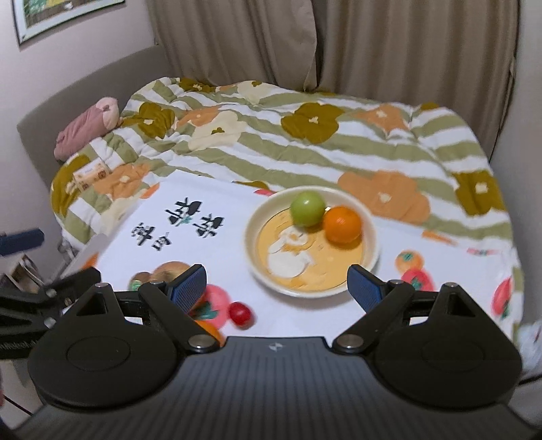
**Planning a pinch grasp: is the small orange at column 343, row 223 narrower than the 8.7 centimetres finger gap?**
Yep.

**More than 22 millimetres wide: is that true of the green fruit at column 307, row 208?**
Yep.

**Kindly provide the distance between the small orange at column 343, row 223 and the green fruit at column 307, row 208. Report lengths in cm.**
5.9 centimetres.

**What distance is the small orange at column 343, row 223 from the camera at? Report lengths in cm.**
34.9 centimetres.

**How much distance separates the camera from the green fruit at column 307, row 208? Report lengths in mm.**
376 millimetres.

